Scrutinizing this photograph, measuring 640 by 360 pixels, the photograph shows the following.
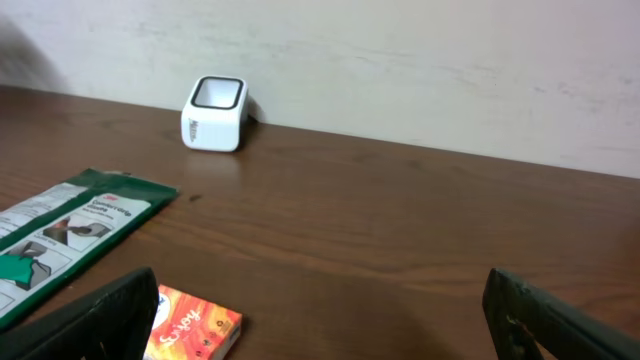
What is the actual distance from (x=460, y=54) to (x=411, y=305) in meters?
0.41

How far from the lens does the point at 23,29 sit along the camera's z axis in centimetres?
61.0

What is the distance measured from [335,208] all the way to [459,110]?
309 millimetres

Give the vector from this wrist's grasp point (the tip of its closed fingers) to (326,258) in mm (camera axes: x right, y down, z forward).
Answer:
(10, 47, 240)

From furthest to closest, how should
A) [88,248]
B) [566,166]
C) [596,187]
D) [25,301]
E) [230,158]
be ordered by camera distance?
[566,166], [596,187], [230,158], [88,248], [25,301]

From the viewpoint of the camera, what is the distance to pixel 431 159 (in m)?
0.56

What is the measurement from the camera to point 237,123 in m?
0.48

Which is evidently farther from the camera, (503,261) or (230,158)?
(230,158)

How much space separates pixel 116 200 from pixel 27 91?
0.50 metres

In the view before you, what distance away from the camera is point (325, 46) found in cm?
54.1

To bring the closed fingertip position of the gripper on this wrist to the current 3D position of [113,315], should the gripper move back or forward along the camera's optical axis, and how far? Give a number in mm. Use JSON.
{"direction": "back", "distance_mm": 18}

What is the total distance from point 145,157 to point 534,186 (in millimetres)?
601

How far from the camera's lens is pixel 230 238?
0.34 m

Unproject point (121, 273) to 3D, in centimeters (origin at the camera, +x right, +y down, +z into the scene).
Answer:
(-17.7, 8.6, 29.2)

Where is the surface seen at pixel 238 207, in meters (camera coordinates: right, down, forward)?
(-0.095, 0.035, 0.393)

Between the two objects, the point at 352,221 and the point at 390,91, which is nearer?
the point at 352,221

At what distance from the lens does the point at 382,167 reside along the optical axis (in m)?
0.52

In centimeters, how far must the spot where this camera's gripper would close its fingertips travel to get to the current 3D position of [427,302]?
24.1

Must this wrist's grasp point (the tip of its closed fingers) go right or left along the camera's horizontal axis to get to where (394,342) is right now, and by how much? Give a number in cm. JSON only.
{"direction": "right", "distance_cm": 6.3}

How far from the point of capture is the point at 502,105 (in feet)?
1.78

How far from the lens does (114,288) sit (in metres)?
0.08

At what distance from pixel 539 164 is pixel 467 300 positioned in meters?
0.41

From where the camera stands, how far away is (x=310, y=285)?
0.30 m

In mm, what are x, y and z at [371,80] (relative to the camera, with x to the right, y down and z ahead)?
(93, -168, 556)

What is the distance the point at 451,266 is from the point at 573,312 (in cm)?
29.2

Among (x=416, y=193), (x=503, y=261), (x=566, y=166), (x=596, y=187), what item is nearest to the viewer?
(x=503, y=261)

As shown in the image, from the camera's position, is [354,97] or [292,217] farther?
[354,97]
